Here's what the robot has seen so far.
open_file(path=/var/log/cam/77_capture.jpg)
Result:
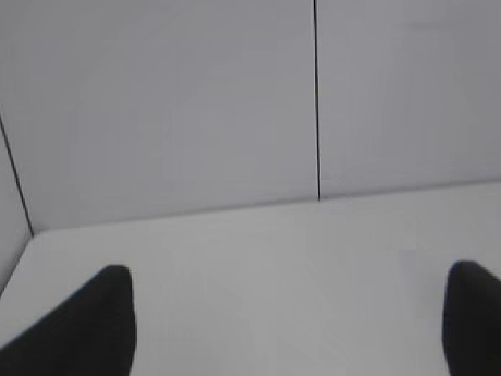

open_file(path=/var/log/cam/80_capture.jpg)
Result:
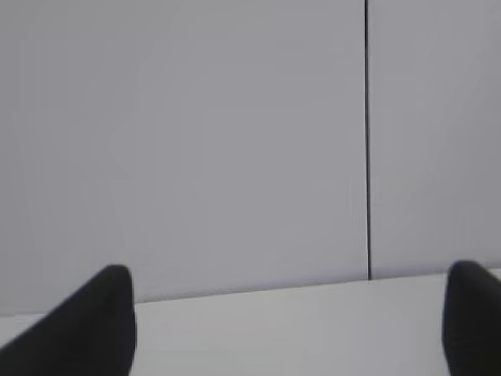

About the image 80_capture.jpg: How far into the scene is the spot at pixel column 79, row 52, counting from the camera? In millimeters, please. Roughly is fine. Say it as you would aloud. Four hundred sixty millimetres.
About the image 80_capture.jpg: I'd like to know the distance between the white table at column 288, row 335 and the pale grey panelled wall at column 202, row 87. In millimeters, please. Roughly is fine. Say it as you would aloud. Two hundred thirty-five millimetres.
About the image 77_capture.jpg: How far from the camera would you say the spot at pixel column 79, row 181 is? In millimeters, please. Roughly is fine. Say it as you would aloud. Seven hundred thirty-eight millimetres.
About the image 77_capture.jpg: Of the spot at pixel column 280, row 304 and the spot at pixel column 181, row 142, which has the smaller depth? The spot at pixel column 280, row 304.
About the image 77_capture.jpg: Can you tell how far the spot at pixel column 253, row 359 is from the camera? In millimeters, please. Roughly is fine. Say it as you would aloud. Five hundred twenty-eight millimetres.
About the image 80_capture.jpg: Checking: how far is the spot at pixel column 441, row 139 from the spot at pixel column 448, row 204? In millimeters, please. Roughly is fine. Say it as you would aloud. Sixty-nine millimetres.
